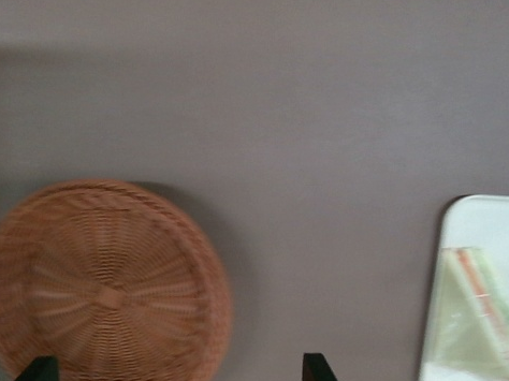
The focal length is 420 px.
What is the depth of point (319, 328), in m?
0.52
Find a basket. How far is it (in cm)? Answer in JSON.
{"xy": [100, 278], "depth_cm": 50.5}
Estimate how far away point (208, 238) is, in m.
0.50
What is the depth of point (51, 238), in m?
0.50
